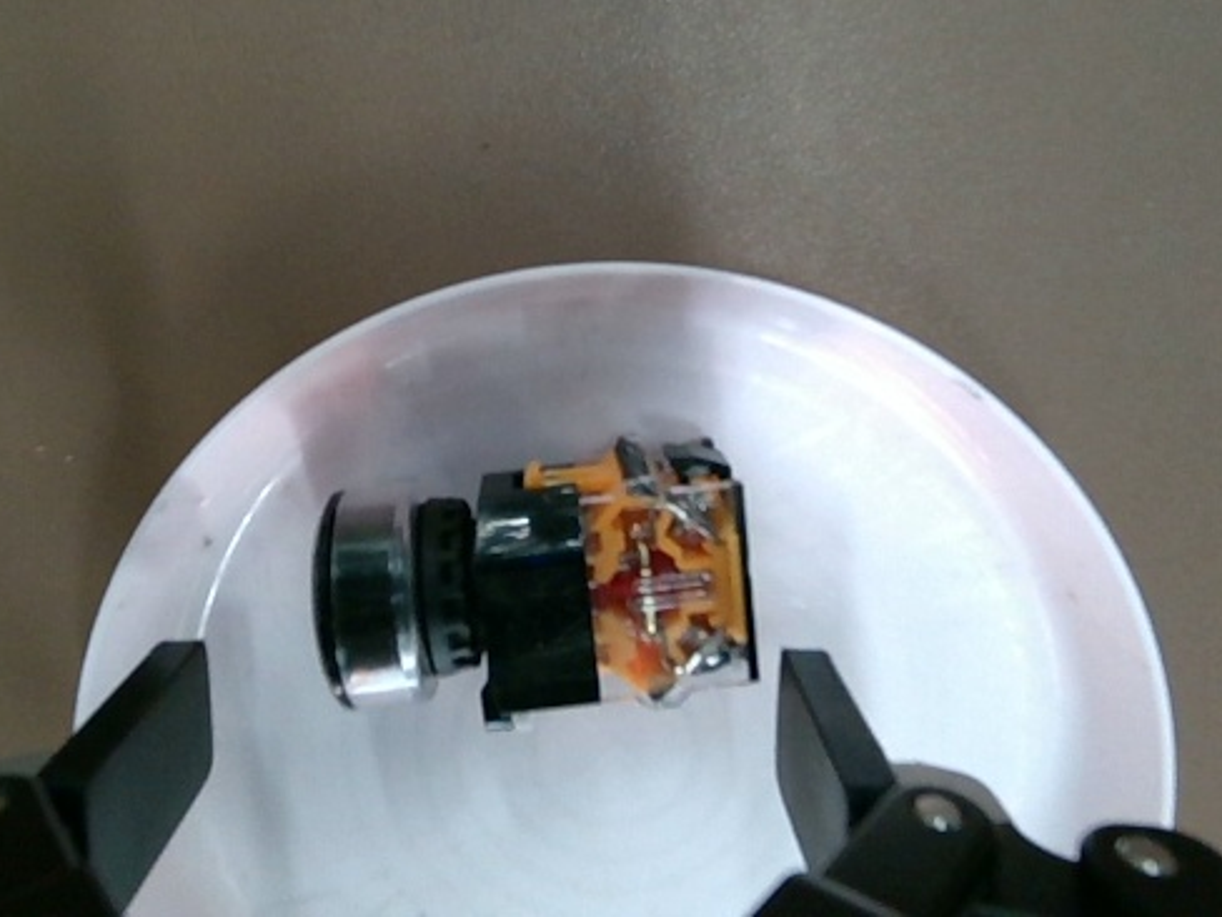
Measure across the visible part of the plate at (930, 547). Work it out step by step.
True size ≈ 17.2 cm
Opposite edges: (108, 590), (1135, 590)
Apparent size = 1135 - 108 = 1027 px
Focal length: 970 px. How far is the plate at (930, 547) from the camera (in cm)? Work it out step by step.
Depth = focal length × true size / apparent size = 970 × 17.2 / 1027 = 16.2 cm
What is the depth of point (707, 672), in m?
0.15
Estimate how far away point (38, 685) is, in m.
0.18
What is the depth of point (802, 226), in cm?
17.0
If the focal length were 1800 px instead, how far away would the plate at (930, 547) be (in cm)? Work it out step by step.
Depth = focal length × true size / apparent size = 1800 × 17.2 / 1027 = 30.1 cm
